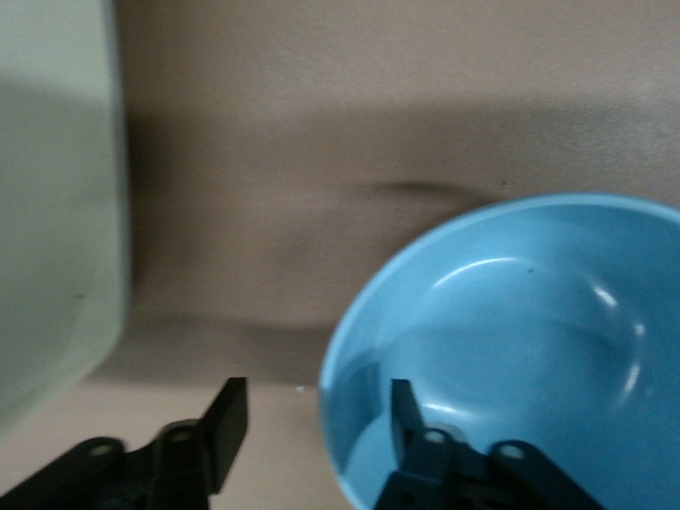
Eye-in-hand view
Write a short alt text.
A robot gripper reaches over the rim of a blue bowl on a beige surface.
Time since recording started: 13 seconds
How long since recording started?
Recording started 13 seconds ago.
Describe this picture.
A black two-fingered gripper is over a beige surface, with one finger over a shiny blue bowl and a pale, round-cornered object at the left.
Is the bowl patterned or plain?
Plain, with shiny highlights
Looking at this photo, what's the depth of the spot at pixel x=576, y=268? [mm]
154 mm
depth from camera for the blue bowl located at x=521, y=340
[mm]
167 mm
